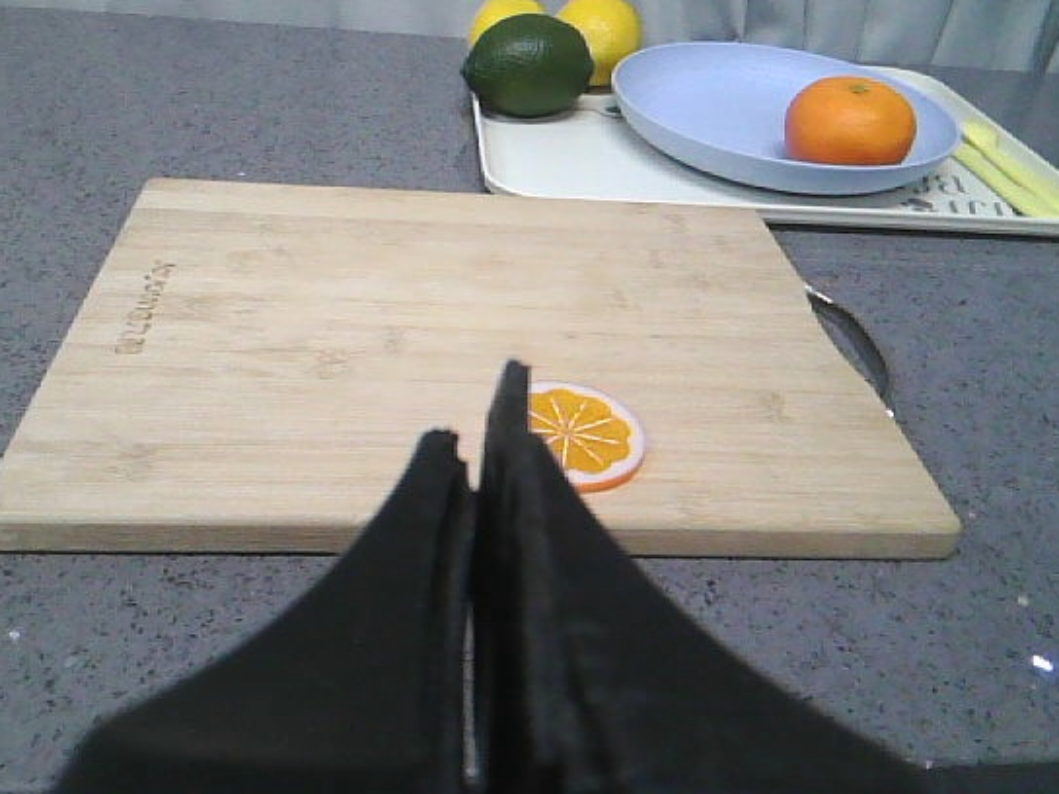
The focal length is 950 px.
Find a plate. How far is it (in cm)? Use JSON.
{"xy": [709, 102], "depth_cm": 71.7}
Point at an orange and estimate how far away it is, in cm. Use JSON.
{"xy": [847, 121], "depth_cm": 55.9}
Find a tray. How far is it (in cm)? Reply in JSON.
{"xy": [588, 156], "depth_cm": 61.3}
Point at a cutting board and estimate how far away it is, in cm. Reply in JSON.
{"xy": [267, 345], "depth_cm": 38.8}
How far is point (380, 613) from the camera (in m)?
0.08
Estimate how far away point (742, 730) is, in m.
0.06
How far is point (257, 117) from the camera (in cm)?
62.6
